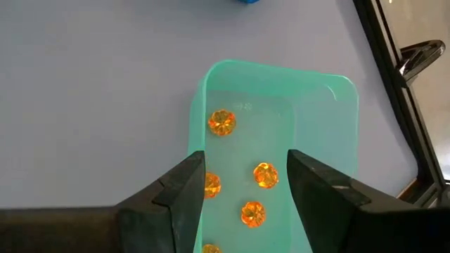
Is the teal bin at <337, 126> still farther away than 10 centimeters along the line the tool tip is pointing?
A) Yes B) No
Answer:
B
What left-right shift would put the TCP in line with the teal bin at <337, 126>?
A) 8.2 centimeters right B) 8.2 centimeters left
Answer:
A
